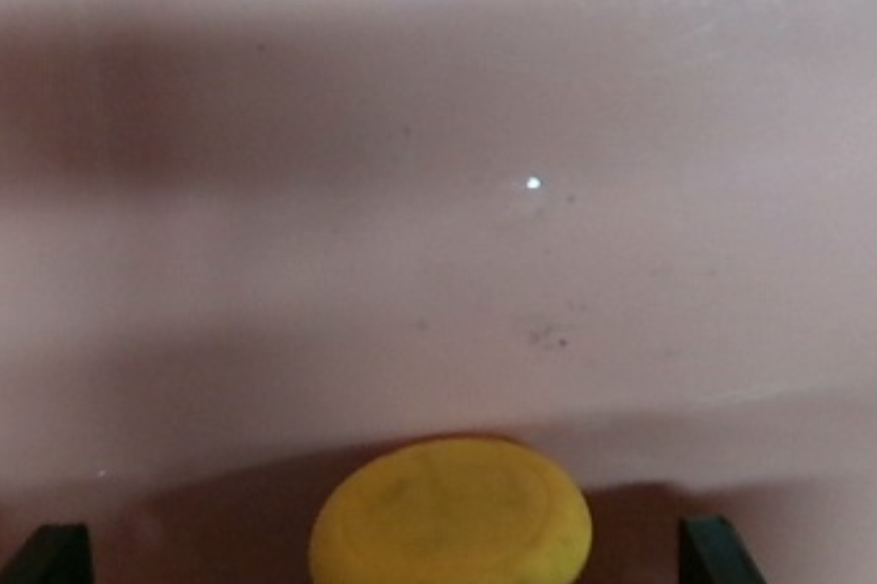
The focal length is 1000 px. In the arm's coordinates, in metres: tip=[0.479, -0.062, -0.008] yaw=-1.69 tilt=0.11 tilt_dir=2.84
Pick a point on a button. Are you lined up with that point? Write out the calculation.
Button: at (453, 554)
Going straight down, the gripper lands at: (387, 544)
Gap right in the image: about 0.011 m
Gap up in the image: about 0.018 m
Image right, in the arm's axes = (cos(yaw), sin(yaw)) = (cos(-1.69), sin(-1.69)) = (-0.119, -0.993)
Image up, in the arm's axes = (-sin(yaw), cos(yaw)) = (0.993, -0.119)
Move = gap right * image right + gap up * image up = 0.011 * (-0.119, -0.993) + 0.018 * (0.993, -0.119) = (0.017, -0.013) m
New position = tip + move = (0.479, -0.062) + (0.017, -0.013) = (0.496, -0.075) m
Distance to move = sqrt(0.017^2 + (-0.013)^2) = 0.021 m
Lined up (within 0.02 m)? 0.021 >= 0.02, so no
